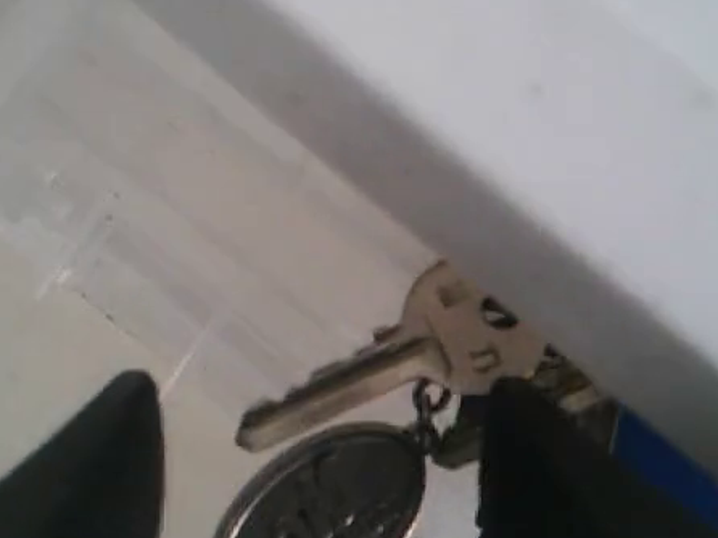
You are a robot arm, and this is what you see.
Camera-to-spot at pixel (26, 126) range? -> approx. 10.6 in
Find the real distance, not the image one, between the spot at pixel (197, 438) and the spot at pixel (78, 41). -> approx. 5.7 in
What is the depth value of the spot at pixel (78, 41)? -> approx. 10.9 in
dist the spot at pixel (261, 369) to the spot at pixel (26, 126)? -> approx. 4.6 in
